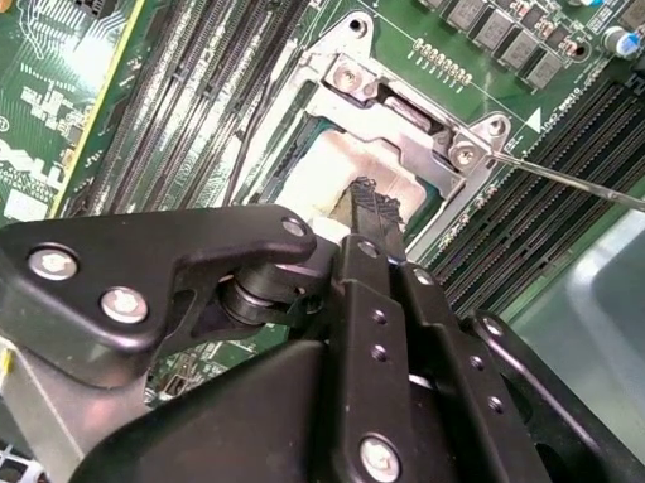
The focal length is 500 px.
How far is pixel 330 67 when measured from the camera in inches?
6.06

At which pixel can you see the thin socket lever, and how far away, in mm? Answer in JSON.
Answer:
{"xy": [592, 188], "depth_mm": 123}

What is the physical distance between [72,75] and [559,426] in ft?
0.539

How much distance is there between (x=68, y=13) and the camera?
0.148m

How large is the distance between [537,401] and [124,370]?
3.15 inches

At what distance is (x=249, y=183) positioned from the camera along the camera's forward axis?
0.172 metres

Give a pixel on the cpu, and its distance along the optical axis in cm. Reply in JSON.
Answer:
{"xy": [321, 184], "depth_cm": 16.8}

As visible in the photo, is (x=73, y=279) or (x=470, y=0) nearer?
(x=73, y=279)

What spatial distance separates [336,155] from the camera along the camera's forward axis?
163 millimetres

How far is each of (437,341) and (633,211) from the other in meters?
0.129

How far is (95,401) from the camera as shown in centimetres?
6.8

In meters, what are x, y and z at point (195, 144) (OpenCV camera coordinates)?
(-0.042, -0.032, 0.166)

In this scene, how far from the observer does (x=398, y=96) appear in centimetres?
15.8

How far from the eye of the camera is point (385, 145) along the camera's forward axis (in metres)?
0.163

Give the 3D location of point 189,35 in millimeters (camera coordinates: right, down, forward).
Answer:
(-39, -61, 149)

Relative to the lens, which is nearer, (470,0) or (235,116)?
(470,0)

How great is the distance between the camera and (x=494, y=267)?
7.56 inches

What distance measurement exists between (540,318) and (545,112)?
0.081 metres
